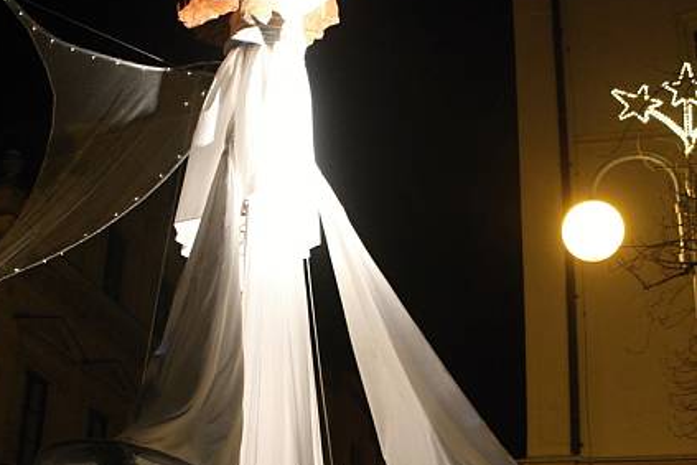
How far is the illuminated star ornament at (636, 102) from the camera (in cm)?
814.8
